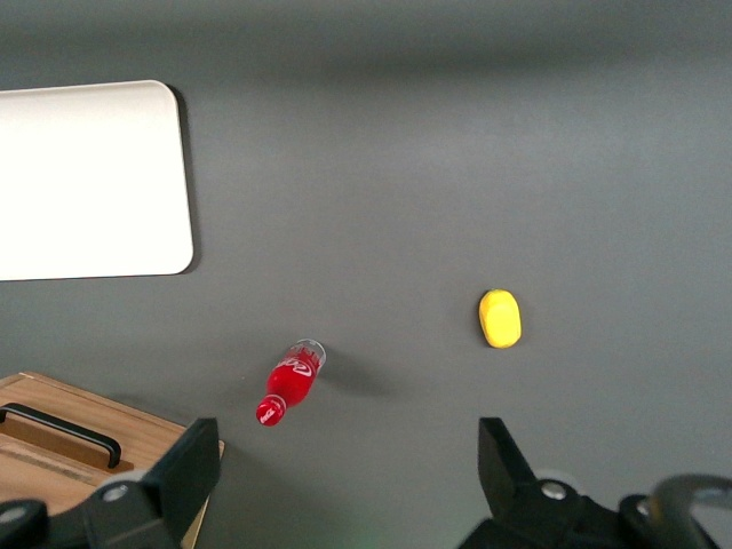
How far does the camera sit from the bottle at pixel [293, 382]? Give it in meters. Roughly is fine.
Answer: I'd say 0.52 meters.
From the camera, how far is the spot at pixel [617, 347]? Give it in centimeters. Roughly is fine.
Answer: Depth: 62 centimeters.
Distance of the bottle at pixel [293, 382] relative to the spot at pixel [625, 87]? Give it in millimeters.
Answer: They're about 560 millimeters apart.
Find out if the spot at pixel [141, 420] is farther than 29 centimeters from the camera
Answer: Yes
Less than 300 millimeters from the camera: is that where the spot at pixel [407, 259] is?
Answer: No
